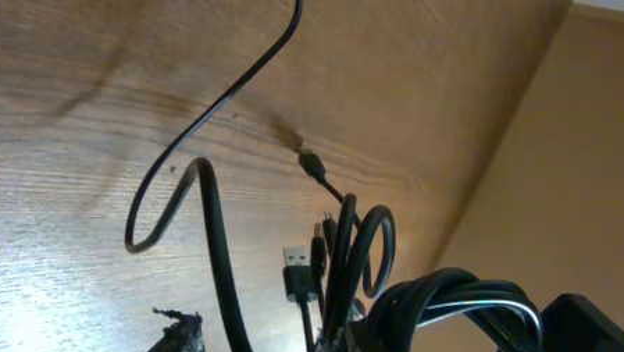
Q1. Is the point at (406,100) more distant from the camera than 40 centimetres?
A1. Yes

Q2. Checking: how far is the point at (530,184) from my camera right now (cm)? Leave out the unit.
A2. 91.9

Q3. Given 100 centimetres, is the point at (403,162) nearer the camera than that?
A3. Yes

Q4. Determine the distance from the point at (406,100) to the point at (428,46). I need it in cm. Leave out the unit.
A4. 5.7

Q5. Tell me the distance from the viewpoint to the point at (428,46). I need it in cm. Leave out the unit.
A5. 46.2

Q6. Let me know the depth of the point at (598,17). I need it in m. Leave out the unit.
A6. 0.890

